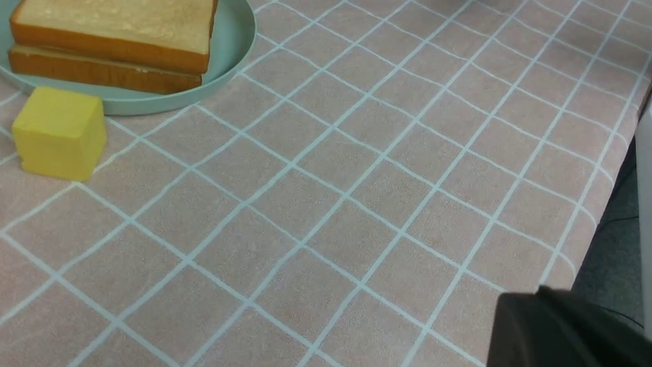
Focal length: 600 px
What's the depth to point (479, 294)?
Somewhere near 0.37m.
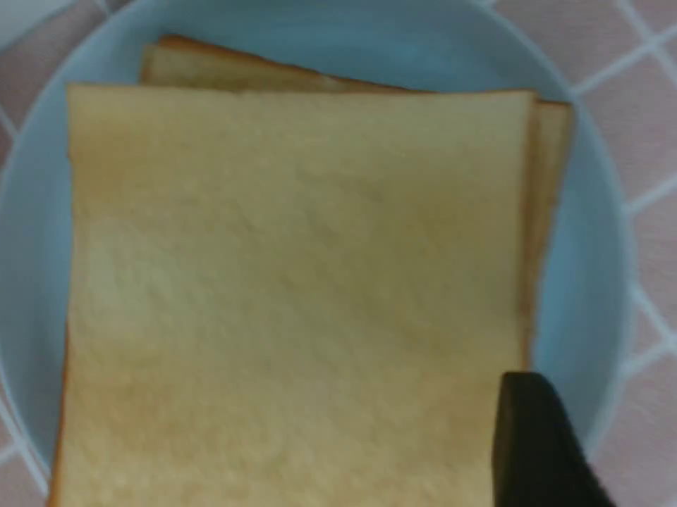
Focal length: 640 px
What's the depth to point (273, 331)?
Somewhere near 0.17m.
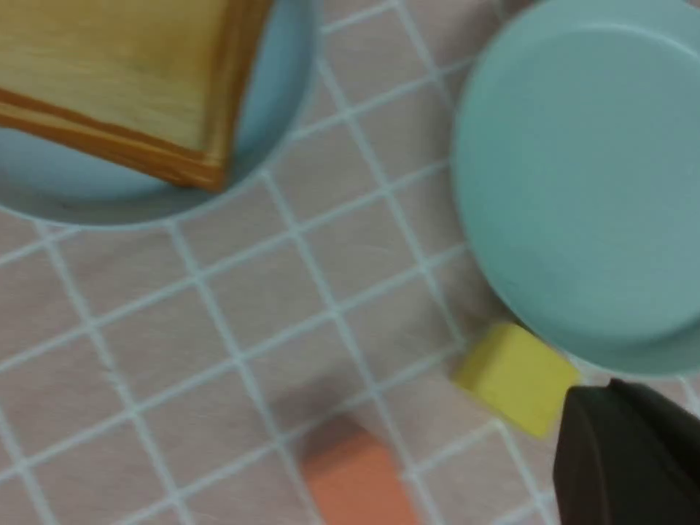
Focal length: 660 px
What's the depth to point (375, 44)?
Somewhere near 0.35m.
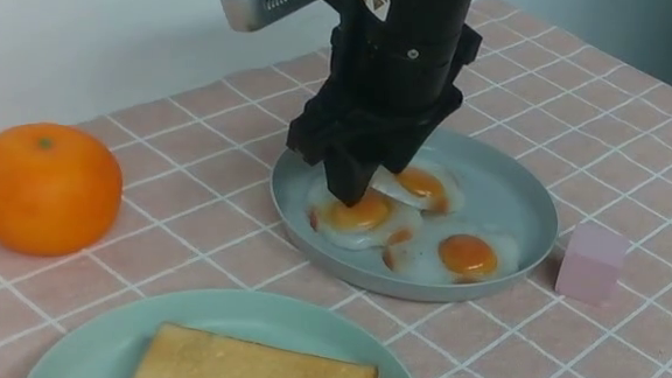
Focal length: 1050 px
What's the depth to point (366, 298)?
Somewhere near 0.66m.
